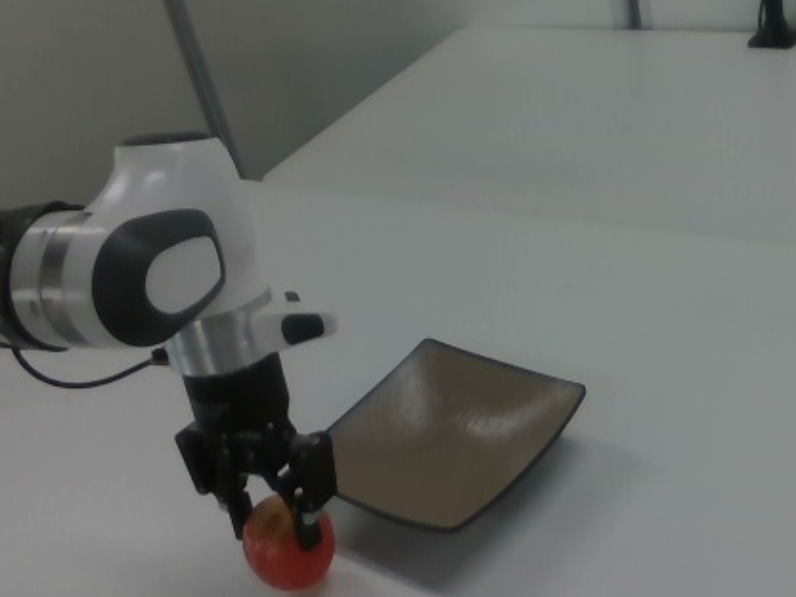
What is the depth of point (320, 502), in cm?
92.0
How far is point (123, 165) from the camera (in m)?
0.81
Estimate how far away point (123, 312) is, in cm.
75.8
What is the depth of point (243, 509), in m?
0.98
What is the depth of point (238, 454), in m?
0.94
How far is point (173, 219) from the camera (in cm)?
79.4
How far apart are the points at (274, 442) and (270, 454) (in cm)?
1.3
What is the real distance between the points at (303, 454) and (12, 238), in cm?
26.6
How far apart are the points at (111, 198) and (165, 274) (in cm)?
6.8
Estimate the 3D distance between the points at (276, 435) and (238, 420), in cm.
3.5
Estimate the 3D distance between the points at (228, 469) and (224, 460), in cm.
1.1
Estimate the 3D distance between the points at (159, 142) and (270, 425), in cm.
23.8
